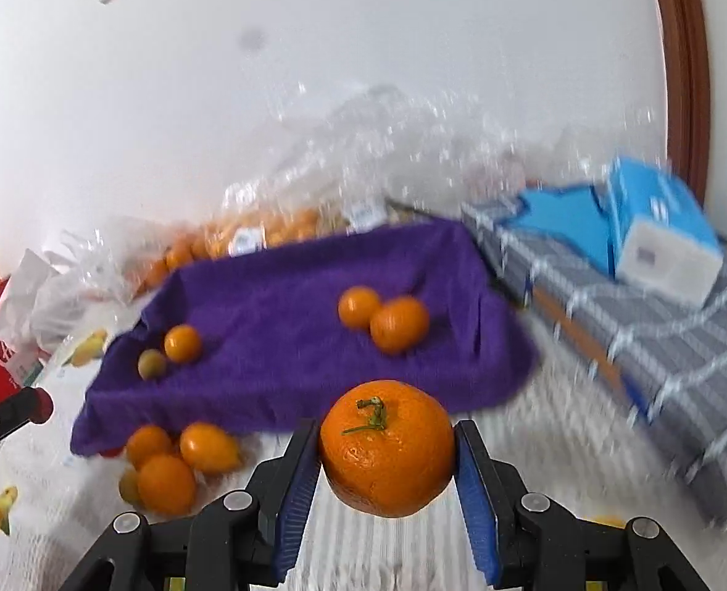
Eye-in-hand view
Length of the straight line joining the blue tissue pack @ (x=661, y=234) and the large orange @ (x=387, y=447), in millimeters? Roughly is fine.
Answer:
roughly 249 millimetres
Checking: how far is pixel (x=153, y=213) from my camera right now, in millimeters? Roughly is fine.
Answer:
roughly 564 millimetres
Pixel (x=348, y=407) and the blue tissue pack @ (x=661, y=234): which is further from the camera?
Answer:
the blue tissue pack @ (x=661, y=234)
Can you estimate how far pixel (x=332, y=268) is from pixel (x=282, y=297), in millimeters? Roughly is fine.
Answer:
roughly 58 millimetres
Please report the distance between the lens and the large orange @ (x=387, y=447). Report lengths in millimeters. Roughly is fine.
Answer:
roughly 94 millimetres
